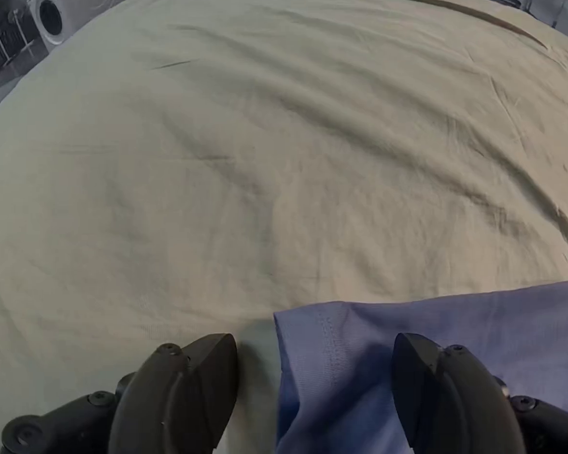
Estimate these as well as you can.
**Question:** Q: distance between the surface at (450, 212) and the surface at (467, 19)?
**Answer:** About 408 mm apart.

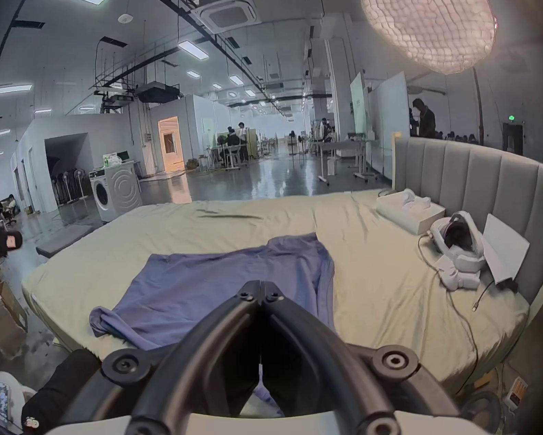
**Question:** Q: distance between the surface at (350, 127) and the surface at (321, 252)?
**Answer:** About 5950 mm apart.

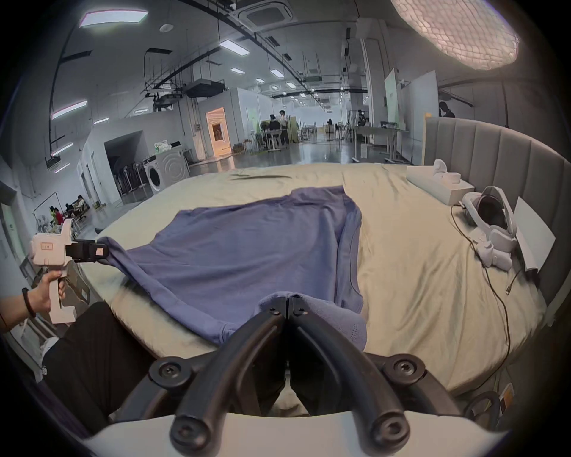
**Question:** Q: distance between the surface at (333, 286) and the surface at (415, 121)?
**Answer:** About 3770 mm apart.

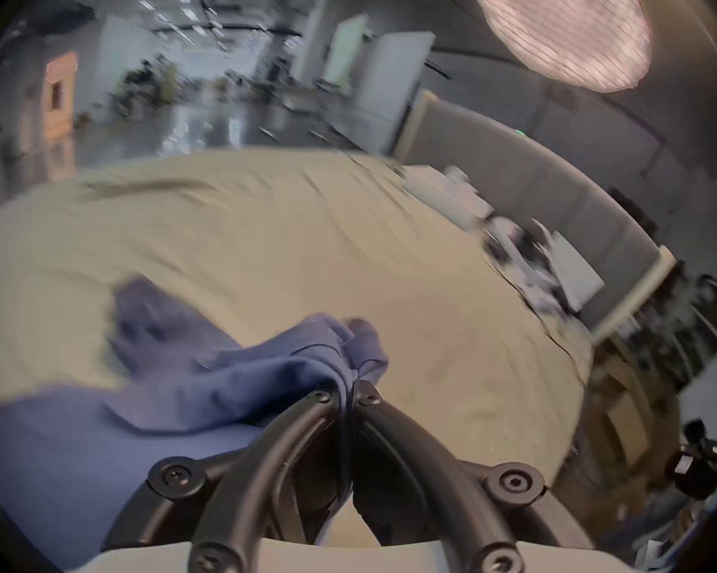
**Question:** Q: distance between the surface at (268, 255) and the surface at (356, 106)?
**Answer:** About 3630 mm apart.

